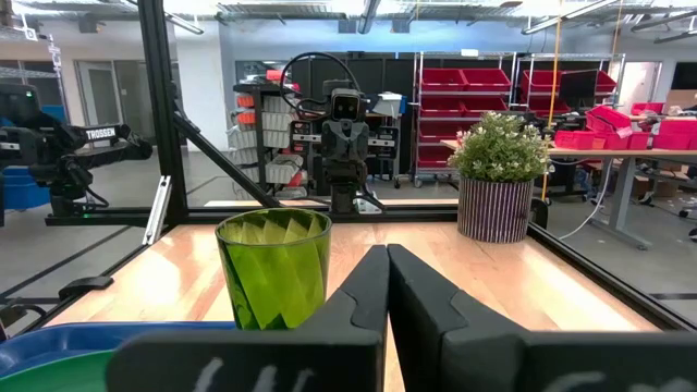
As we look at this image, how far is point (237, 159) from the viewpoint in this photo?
2.729m

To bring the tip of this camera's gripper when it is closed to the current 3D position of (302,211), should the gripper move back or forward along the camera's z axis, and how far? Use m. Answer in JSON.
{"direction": "forward", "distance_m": 0.204}

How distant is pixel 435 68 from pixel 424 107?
615 mm

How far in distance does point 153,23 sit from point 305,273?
660mm

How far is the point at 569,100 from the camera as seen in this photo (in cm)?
361.0

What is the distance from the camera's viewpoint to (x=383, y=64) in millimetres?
4310

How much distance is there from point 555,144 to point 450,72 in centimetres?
175.6

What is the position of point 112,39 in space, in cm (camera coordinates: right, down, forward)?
(-323.5, -215.9, 474.4)

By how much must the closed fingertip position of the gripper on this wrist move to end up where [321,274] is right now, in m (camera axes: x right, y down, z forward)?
(-0.032, 0.039, 0.157)

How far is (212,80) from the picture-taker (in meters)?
5.159

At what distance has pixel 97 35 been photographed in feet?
15.432

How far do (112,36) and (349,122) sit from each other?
564.5 centimetres

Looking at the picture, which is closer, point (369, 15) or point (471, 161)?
point (471, 161)

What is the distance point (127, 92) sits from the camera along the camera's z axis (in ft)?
16.003

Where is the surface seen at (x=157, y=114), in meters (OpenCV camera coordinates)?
(-0.383, -0.166, 0.694)

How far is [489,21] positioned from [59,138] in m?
5.574

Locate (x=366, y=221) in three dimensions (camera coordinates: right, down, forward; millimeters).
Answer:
(35, 50, 767)

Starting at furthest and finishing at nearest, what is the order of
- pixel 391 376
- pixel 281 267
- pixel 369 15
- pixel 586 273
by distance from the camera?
pixel 369 15
pixel 586 273
pixel 391 376
pixel 281 267

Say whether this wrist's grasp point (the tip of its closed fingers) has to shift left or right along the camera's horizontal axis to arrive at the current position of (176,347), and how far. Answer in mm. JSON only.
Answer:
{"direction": "left", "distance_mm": 28}

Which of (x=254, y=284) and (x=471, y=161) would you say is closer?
(x=254, y=284)

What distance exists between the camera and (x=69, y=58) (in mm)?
4692

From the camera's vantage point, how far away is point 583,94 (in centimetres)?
352.7

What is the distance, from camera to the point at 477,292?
482mm

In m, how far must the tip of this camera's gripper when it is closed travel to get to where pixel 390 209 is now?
0.708

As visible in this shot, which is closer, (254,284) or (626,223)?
(254,284)

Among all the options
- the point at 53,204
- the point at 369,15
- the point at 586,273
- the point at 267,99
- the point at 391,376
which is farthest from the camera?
the point at 369,15

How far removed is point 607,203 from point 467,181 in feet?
11.387
